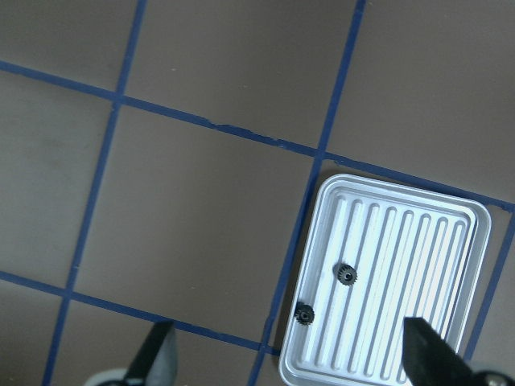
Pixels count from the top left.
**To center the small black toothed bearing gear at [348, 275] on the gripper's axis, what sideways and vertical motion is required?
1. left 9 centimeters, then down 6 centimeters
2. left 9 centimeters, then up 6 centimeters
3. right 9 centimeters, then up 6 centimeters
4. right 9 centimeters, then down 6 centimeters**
4

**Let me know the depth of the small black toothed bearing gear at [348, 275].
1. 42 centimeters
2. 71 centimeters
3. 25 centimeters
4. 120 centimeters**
1

